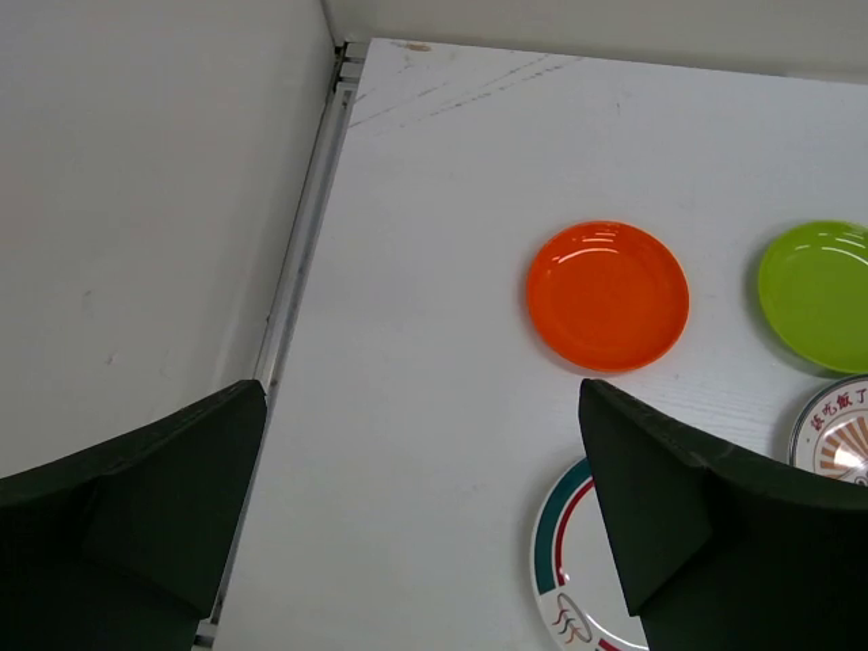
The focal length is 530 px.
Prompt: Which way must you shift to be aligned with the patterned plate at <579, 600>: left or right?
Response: Right.

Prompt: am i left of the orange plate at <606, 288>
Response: Yes.

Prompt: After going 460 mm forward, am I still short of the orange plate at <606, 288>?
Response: No.

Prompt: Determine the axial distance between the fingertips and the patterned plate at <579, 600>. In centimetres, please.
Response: ~2.0 cm.

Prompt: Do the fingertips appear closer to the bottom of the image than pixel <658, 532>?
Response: No.

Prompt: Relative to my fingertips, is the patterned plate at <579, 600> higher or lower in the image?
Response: Lower.

